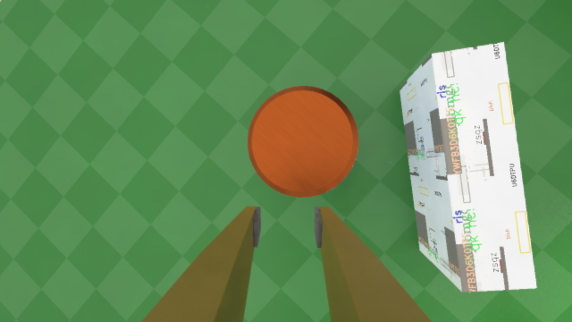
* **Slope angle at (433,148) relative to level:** 90 deg
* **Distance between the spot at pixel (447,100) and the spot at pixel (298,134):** 98 mm
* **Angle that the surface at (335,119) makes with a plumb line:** 90 deg
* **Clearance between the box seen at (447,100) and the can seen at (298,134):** 53 mm
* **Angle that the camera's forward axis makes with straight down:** 8 deg
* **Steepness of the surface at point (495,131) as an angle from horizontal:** 0 deg
